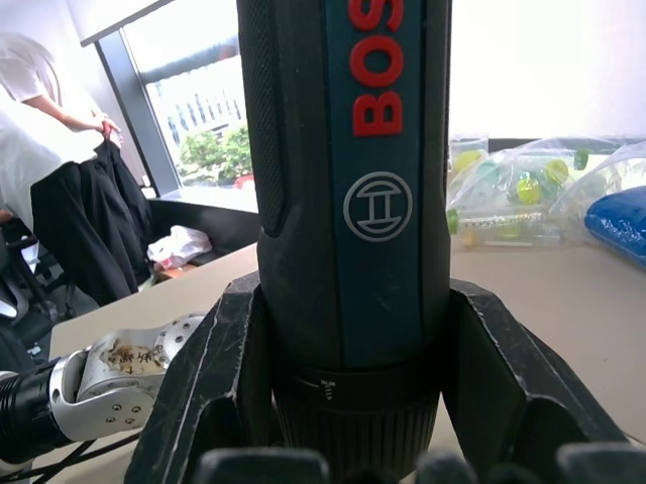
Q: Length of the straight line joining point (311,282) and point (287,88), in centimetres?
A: 3.1 centimetres.
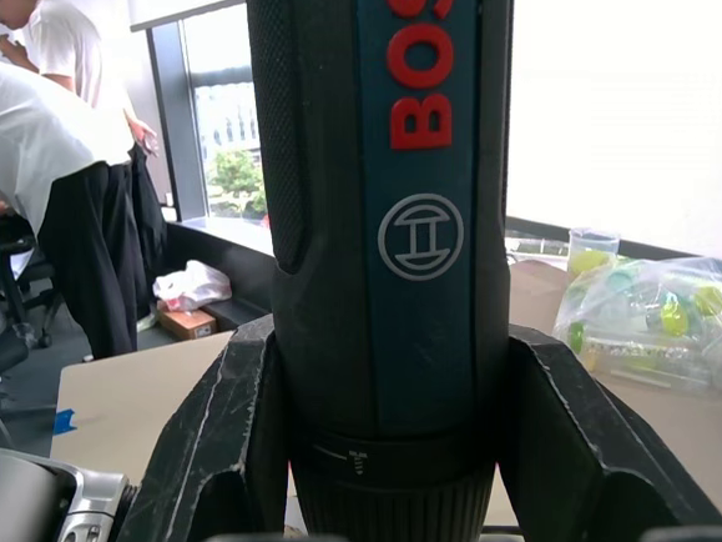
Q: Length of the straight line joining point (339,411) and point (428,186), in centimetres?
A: 3.4 centimetres.
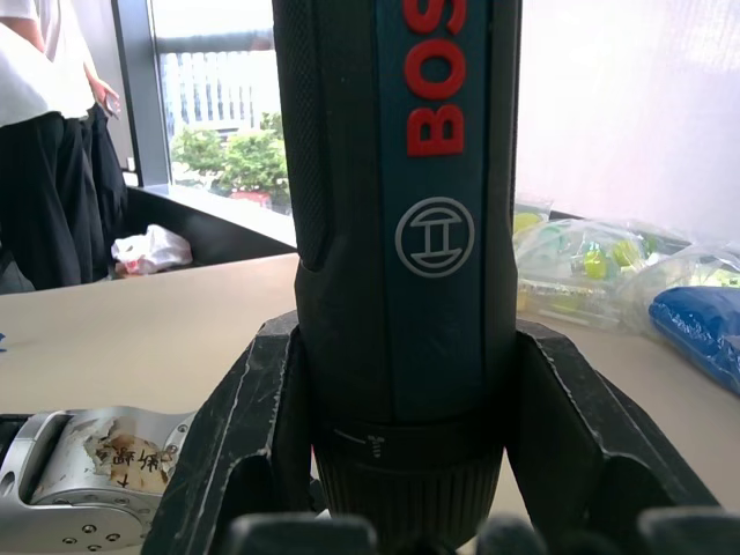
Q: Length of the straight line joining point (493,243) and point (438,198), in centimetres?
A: 1.1 centimetres.
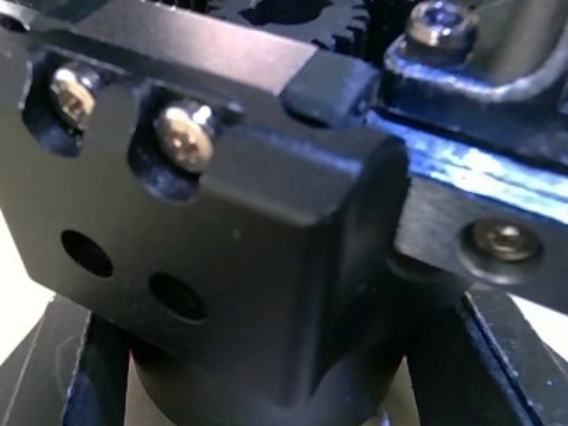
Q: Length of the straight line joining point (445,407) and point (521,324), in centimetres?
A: 1.4 centimetres.
